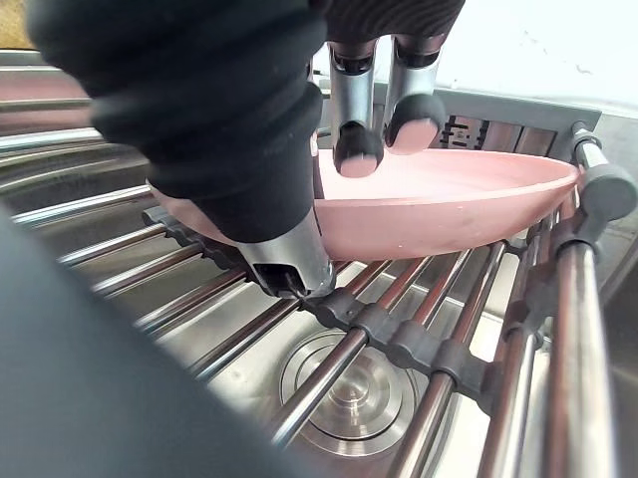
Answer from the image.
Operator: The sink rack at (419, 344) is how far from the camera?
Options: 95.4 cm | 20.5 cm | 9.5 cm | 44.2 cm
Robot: 9.5 cm
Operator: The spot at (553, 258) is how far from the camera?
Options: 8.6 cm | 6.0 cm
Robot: 8.6 cm
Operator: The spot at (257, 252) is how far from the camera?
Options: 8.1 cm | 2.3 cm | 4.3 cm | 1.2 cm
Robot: 8.1 cm
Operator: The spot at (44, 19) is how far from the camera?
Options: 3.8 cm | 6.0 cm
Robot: 3.8 cm
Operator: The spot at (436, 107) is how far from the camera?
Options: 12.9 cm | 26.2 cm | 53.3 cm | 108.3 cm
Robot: 12.9 cm
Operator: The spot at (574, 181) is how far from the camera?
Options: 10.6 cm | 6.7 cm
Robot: 10.6 cm
